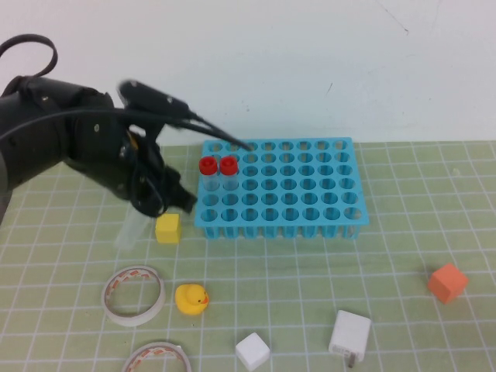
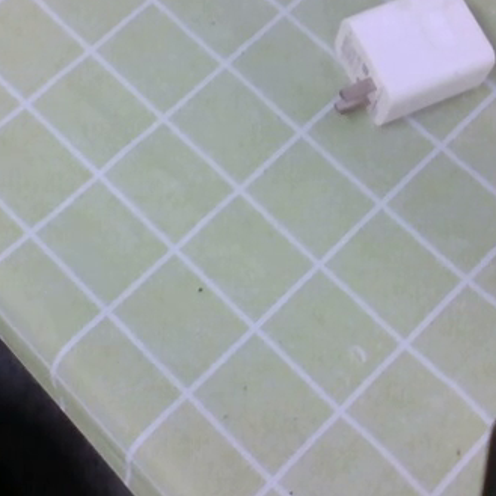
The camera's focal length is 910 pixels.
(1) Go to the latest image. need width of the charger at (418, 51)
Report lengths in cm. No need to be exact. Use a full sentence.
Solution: The charger at (418, 51) has a width of 6 centimeters.
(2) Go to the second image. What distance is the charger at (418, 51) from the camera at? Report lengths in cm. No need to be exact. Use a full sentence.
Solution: The distance between the lens and the charger at (418, 51) is 39 centimeters.
